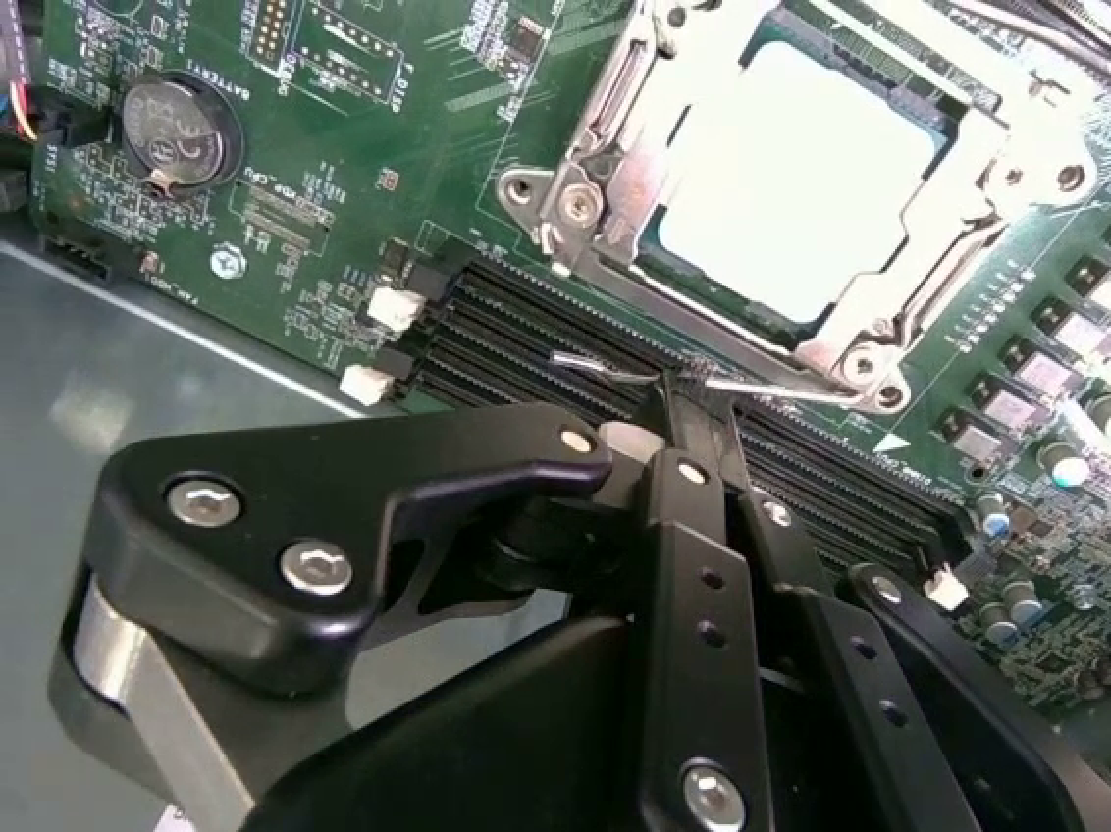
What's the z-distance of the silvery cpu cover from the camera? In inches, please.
5.9 in
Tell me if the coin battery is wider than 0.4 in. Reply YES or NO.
YES
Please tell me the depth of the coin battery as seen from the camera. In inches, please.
6.1 in
